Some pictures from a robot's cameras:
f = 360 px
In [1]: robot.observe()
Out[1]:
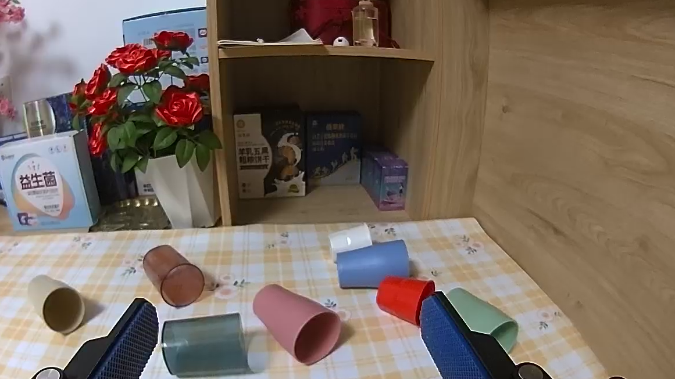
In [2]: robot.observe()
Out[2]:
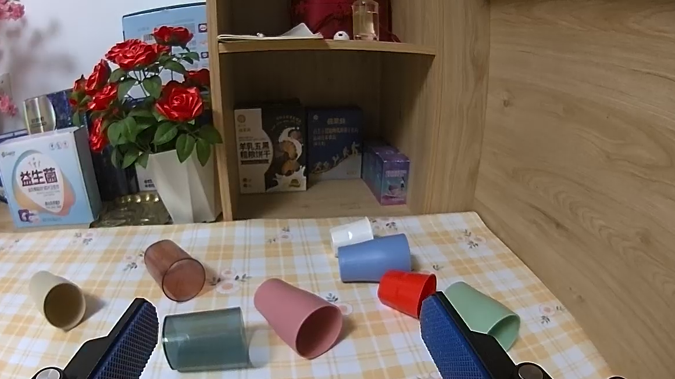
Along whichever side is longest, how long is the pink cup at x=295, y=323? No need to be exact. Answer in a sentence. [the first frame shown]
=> The longest visible dimension of the pink cup at x=295, y=323 is 12 centimetres.
